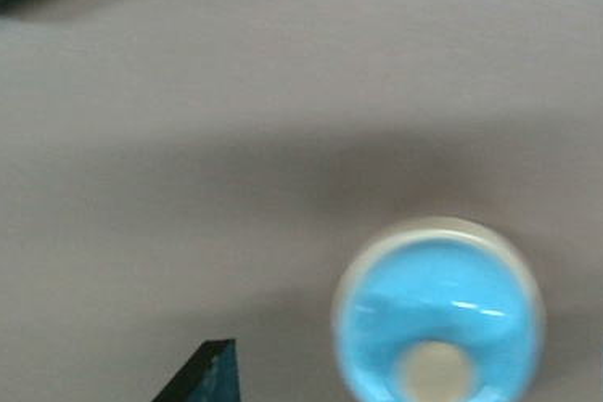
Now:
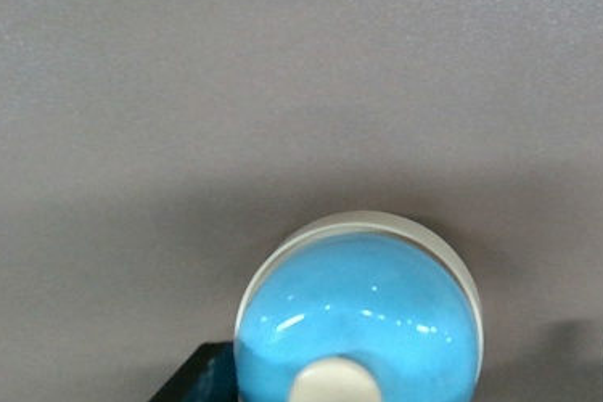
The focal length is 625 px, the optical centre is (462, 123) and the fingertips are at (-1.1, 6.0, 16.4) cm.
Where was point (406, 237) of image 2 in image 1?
[473, 239]
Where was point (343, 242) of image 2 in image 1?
[426, 245]
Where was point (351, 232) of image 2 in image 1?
[430, 235]
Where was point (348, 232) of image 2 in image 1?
[427, 234]
